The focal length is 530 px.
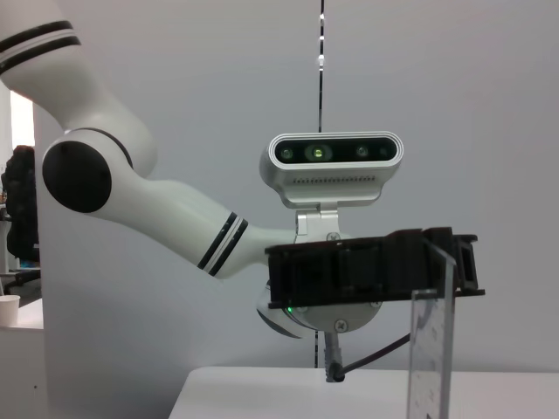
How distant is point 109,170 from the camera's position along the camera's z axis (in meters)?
0.442

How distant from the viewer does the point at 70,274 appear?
0.798 meters

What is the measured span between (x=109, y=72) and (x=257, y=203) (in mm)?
289

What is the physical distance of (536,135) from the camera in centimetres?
78.3

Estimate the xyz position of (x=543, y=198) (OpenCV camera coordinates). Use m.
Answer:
(0.384, -0.018, 0.795)

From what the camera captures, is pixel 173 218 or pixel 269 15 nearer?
pixel 173 218

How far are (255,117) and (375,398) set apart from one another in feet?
1.418

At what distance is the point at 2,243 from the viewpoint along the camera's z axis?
279.7 centimetres

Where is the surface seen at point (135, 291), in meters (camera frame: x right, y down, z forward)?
(-0.227, 0.123, 0.804)

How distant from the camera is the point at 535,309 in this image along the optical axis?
2.682 ft

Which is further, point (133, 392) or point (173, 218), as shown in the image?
point (133, 392)

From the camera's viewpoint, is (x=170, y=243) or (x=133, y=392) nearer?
(x=170, y=243)

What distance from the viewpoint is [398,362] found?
84.0 cm

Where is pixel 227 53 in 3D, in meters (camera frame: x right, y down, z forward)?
(-0.085, -0.229, 0.773)

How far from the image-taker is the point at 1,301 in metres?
1.408

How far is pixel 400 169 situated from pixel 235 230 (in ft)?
1.313

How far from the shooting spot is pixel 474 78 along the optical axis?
775 millimetres

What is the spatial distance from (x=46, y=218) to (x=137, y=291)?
171 millimetres

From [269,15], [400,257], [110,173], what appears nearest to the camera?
[400,257]

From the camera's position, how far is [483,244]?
810mm

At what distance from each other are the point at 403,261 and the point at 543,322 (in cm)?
60.0

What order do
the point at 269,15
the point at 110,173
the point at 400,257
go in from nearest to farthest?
the point at 400,257 < the point at 110,173 < the point at 269,15

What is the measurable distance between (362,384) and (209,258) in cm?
40.2
